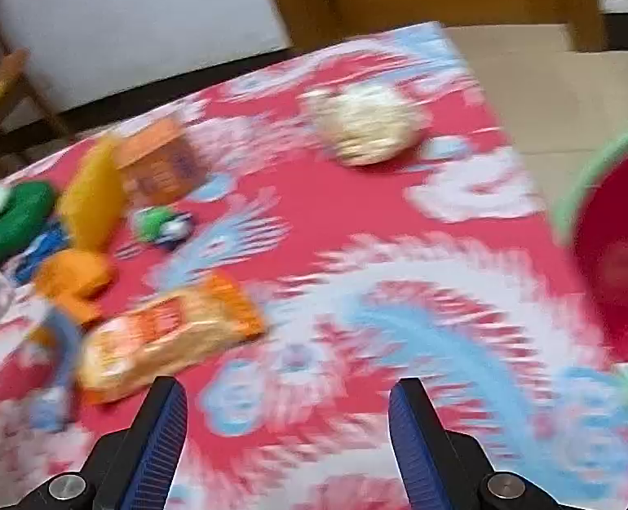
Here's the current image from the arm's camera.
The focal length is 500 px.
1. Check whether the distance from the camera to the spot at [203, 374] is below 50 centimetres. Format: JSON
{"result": true}
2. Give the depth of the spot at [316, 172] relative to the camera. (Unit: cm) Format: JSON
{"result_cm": 31.2}
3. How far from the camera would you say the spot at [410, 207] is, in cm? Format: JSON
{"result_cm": 26.3}
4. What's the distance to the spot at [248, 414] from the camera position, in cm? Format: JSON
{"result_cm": 21.1}
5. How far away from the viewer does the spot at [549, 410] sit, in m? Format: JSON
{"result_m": 0.166}
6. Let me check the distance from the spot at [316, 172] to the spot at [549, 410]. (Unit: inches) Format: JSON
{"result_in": 7.9}
